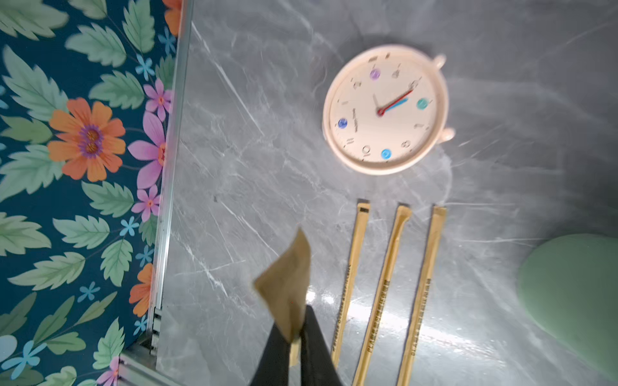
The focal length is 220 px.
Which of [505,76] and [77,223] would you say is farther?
[77,223]

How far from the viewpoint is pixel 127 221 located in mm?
368

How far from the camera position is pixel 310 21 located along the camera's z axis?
0.942ft

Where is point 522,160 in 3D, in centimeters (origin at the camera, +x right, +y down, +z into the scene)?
(23.6, -3.4, 22.7)

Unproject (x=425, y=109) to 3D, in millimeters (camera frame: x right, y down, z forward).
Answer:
(133, -83, 226)

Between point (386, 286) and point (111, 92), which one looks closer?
point (386, 286)

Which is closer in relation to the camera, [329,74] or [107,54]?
[329,74]

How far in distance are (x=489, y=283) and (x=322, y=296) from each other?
19.0 centimetres

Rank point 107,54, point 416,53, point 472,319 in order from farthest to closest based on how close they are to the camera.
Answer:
1. point 107,54
2. point 472,319
3. point 416,53

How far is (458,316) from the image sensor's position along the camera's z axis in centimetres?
24.7

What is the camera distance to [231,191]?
12.69 inches

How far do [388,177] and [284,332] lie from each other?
0.230 meters

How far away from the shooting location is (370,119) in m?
0.243

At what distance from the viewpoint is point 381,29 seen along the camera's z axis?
10.37 inches

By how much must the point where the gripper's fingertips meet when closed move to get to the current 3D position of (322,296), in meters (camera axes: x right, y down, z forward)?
(0.031, 0.078, 0.193)

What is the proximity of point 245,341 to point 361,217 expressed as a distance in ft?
0.790

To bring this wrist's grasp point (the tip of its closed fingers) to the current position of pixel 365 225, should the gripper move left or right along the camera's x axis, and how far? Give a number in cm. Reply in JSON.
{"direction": "right", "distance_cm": 8.3}

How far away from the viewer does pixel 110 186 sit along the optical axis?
13.18 inches

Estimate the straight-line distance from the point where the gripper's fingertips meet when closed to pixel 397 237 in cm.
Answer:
20.1

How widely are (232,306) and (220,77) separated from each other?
32.3 centimetres

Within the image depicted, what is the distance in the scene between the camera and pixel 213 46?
32.8 centimetres

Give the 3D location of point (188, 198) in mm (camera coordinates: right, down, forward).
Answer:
(-176, 7, 344)

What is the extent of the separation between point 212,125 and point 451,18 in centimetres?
32.9

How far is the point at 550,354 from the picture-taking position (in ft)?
0.735

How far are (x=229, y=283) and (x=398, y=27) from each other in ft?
1.283

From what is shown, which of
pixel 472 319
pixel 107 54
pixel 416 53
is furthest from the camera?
pixel 107 54

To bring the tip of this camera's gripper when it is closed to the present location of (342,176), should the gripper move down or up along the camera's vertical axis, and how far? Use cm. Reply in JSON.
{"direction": "up", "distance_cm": 7.1}
